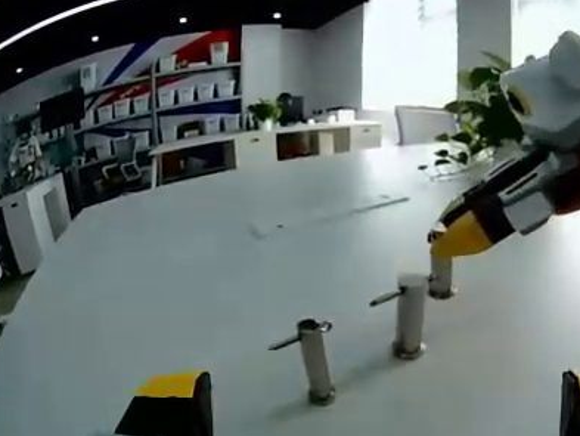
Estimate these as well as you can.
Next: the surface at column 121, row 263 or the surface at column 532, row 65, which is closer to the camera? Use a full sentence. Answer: Comparing how far the surface at column 121, row 263 and the surface at column 532, row 65 are from the camera, the nearer is the surface at column 532, row 65.
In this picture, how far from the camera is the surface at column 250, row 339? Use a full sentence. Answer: The surface at column 250, row 339 appears at a camera distance of 256 millimeters.
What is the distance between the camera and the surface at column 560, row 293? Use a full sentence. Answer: Looking through the camera, the surface at column 560, row 293 is about 228 millimeters away.
